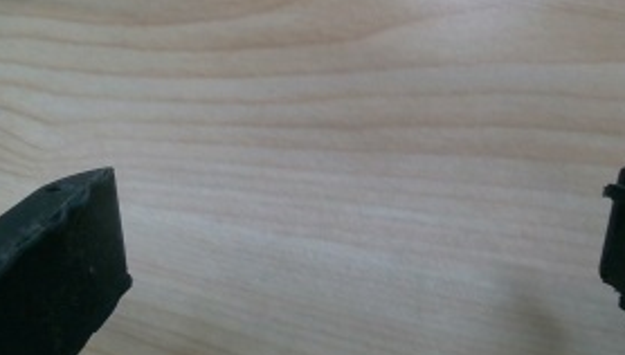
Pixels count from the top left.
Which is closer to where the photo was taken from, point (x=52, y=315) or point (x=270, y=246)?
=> Point (x=52, y=315)
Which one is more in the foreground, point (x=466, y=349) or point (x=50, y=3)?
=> Point (x=466, y=349)
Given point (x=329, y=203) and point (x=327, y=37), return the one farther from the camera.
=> Point (x=327, y=37)
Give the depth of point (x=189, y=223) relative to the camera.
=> Roughly 0.126 m
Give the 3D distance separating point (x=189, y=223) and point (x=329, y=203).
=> Roughly 0.036 m
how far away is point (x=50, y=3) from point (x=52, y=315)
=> Roughly 0.134 m
